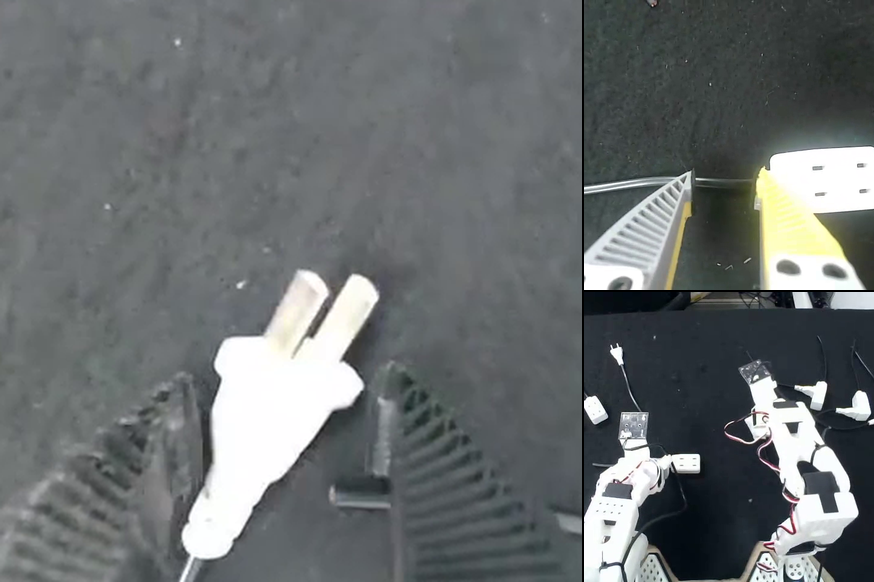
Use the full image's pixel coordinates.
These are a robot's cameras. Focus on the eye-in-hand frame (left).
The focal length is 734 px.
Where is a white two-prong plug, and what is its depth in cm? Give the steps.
Position in the image: (266, 411)
Edge pixels: (214, 362), (309, 442)
Size in pixels = √((309 - 214)² + (442 - 362)²) = 124 px
Real size ≈ 2.0 cm
Depth = focal length × real size / size in pixels = 734 × 2.0 / 124 = 11.8 cm
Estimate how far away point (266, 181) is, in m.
0.117
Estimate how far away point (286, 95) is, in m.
0.115
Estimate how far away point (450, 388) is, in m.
0.126
